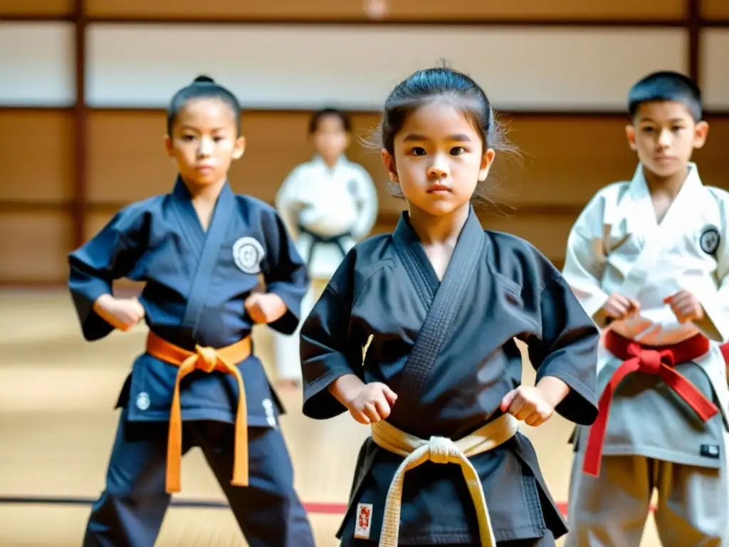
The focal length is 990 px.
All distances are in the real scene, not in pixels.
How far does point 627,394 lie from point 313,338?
3.72 feet

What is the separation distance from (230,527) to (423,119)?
6.20 ft

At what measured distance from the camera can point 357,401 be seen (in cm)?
178

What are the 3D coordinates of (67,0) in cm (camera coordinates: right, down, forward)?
(-309, -284, 1024)

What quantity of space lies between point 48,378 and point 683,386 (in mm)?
4179

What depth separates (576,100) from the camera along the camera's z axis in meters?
10.0

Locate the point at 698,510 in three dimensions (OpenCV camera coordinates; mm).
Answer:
(874, 619, 2576)

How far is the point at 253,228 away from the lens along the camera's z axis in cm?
289

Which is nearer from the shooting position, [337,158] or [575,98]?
[337,158]

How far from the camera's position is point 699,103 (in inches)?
111

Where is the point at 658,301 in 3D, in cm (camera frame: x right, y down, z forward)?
(80, 8, 266)

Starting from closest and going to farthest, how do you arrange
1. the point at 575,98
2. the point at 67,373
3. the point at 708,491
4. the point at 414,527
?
the point at 414,527, the point at 708,491, the point at 67,373, the point at 575,98

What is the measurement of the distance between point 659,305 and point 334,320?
3.64 feet

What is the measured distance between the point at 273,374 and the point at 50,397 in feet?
5.45

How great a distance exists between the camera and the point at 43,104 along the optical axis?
410 inches

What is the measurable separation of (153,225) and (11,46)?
8344 mm

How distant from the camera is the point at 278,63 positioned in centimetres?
1016

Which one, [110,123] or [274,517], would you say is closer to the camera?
[274,517]

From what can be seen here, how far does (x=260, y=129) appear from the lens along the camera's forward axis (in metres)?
10.3

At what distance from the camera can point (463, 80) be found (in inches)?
76.1

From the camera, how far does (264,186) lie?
34.4 ft

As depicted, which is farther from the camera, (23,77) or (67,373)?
(23,77)

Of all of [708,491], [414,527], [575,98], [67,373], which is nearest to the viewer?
[414,527]
